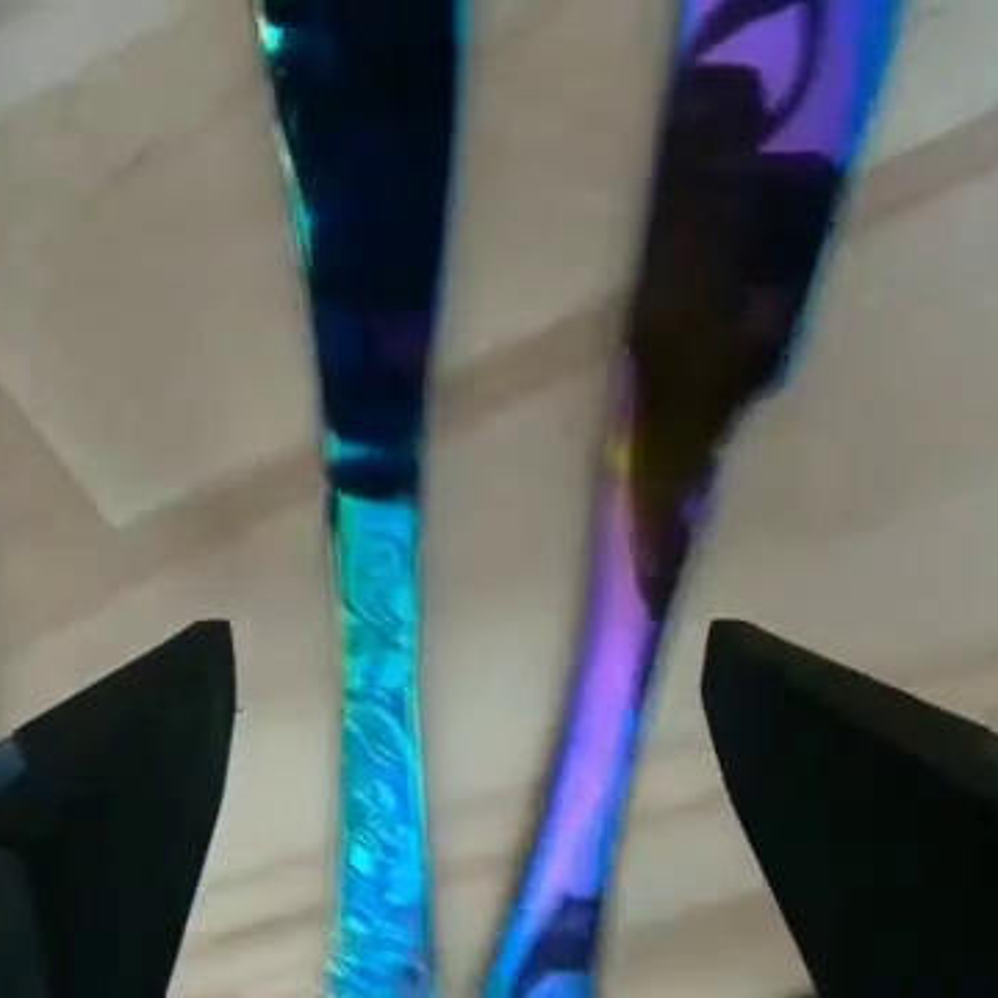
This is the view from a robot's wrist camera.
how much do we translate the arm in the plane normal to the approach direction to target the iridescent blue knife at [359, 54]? Left: 13 mm, up: 67 mm.
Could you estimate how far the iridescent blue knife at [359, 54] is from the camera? 84 mm.
